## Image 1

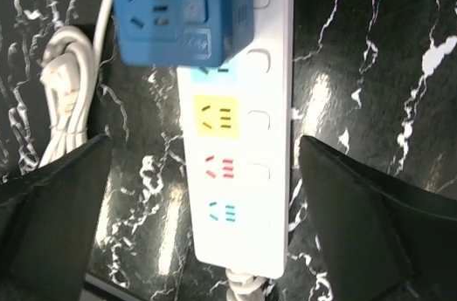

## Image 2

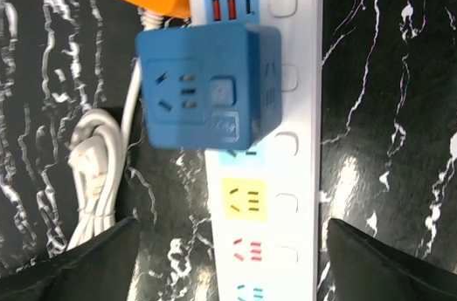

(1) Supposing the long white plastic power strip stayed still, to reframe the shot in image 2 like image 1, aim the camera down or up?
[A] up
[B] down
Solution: B
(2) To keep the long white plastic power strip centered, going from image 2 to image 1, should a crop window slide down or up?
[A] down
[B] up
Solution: B
